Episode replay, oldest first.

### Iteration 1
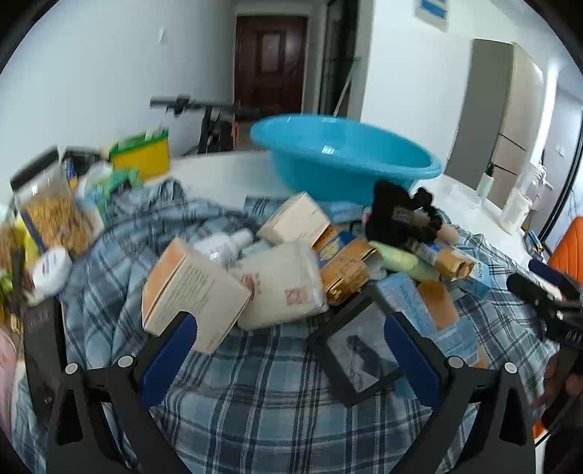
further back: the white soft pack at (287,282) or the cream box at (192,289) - the white soft pack
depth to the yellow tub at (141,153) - 36.6 centimeters
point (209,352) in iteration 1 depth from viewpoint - 14.6 centimeters
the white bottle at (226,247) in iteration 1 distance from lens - 21.9 centimeters

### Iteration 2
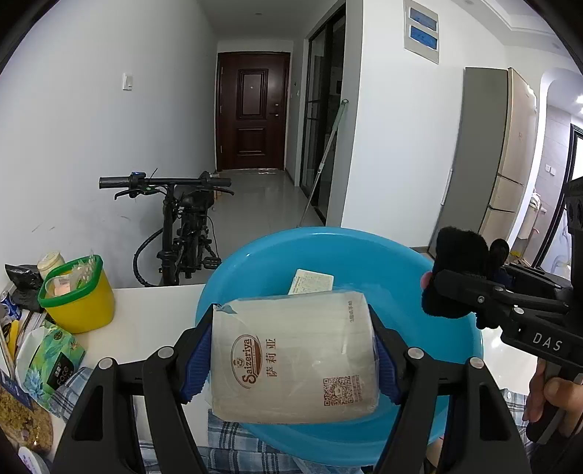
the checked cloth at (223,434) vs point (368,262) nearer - the checked cloth at (223,434)
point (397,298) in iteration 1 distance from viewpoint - 18.2 centimeters
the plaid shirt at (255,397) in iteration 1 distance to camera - 13.7 centimeters

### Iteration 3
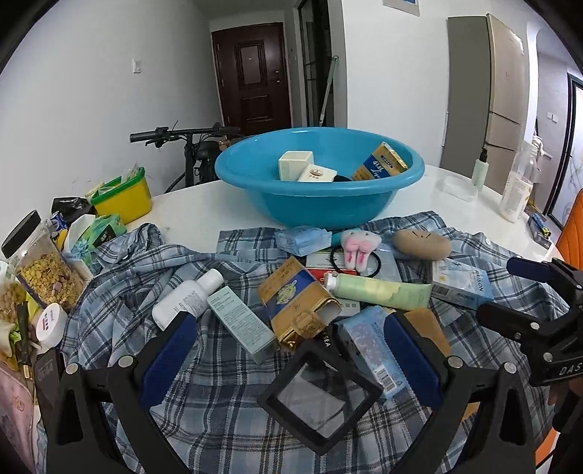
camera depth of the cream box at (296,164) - 42.2 centimeters
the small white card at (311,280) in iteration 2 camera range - 32.2 centimeters
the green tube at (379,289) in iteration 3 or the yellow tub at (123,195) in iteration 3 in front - the green tube
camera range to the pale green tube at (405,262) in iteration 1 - 21.5 centimeters
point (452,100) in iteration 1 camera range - 125.3 centimeters
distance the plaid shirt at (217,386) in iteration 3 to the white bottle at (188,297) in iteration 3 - 9.1 centimeters
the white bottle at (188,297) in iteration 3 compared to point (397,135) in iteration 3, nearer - the white bottle at (188,297) in iteration 3
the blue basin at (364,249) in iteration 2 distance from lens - 37.2 centimeters
